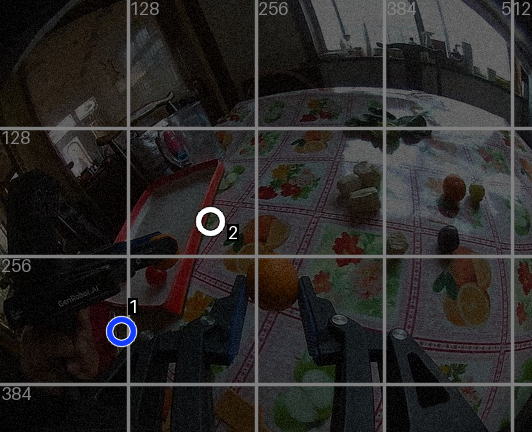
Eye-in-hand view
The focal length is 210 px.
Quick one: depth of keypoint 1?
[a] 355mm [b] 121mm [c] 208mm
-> [c] 208mm
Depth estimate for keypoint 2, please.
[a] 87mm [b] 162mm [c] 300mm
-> [c] 300mm
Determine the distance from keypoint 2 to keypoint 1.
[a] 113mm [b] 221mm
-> [b] 221mm
